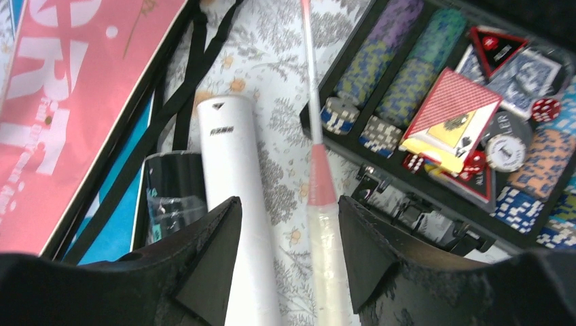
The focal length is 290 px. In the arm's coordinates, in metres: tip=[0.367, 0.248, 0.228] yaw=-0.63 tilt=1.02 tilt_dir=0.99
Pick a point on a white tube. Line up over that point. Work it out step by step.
White tube: pixel (233, 179)
Spot straight below the gripper: (305, 206)
Error right in the image ≈ -0.076 m
Error up in the image ≈ 0.028 m
Image right, in the arm's axes = (cos(yaw), sin(yaw)) = (cos(-0.63), sin(-0.63)) = (0.808, -0.589)
Image up, in the arm's axes = (-sin(yaw), cos(yaw)) = (0.589, 0.808)
Move = error right × image right + error up × image up = -0.076 × (0.808, -0.589) + 0.028 × (0.589, 0.808) = (-0.045, 0.067) m
Target = tip + move = (0.367, 0.248) + (-0.045, 0.067) = (0.322, 0.315) m
Distance to move = √((-0.045)² + 0.067²) = 0.081 m
Lined up already (within 0.02 m)? 0.081 ≥ 0.02, so no
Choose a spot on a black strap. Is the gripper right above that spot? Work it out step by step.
Black strap: pixel (174, 105)
Spot straight below the gripper: (305, 206)
Error right in the image ≈ -0.172 m
Error up in the image ≈ 0.133 m
Image right, in the arm's axes = (cos(yaw), sin(yaw)) = (cos(-0.63), sin(-0.63)) = (0.808, -0.589)
Image up, in the arm's axes = (-sin(yaw), cos(yaw)) = (0.589, 0.808)
Move = error right × image right + error up × image up = -0.172 × (0.808, -0.589) + 0.133 × (0.589, 0.808) = (-0.061, 0.209) m
Target = tip + move = (0.367, 0.248) + (-0.061, 0.209) = (0.306, 0.457) m
Distance to move = √((-0.061)² + 0.209²) = 0.218 m
Lined up (within 0.02 m)? 0.218 ≥ 0.02, so no
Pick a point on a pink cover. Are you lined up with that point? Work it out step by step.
Pink cover: pixel (89, 42)
Spot straight below the gripper: (305, 206)
Error right in the image ≈ -0.271 m
Error up in the image ≈ 0.207 m
Image right, in the arm's axes = (cos(yaw), sin(yaw)) = (cos(-0.63), sin(-0.63)) = (0.808, -0.589)
Image up, in the arm's axes = (-sin(yaw), cos(yaw)) = (0.589, 0.808)
Move = error right × image right + error up × image up = -0.271 × (0.808, -0.589) + 0.207 × (0.589, 0.808) = (-0.097, 0.327) m
Target = tip + move = (0.367, 0.248) + (-0.097, 0.327) = (0.270, 0.575) m
Distance to move = √((-0.097)² + 0.327²) = 0.341 m
Lined up (within 0.02 m)? 0.341 ≥ 0.02, so no
